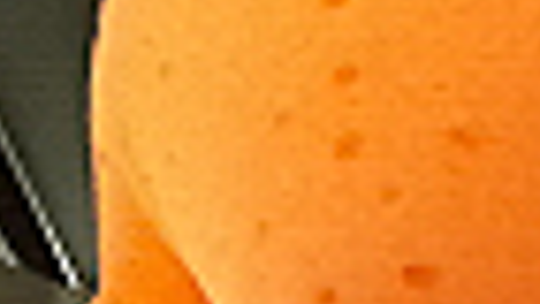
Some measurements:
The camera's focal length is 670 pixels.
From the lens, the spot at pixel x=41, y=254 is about 451 millimetres away.
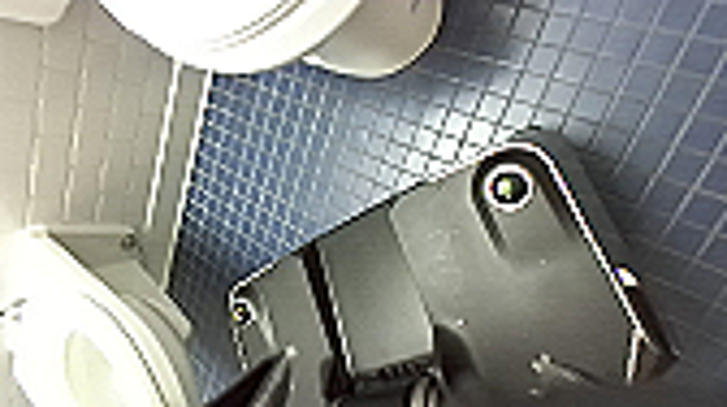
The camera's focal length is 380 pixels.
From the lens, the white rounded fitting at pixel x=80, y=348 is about 842 millimetres away.
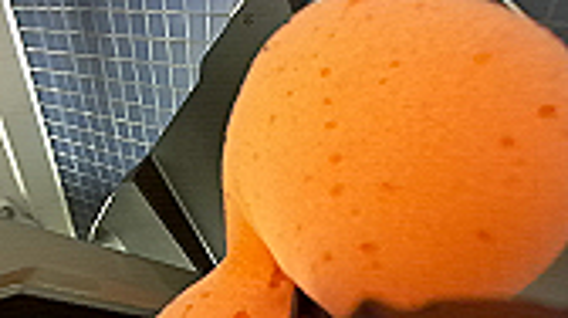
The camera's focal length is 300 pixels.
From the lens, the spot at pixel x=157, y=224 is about 421 millimetres away.
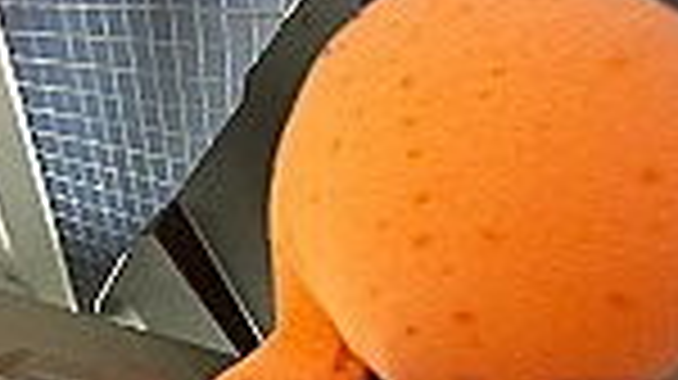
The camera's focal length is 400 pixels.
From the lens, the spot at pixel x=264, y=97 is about 315 millimetres away.
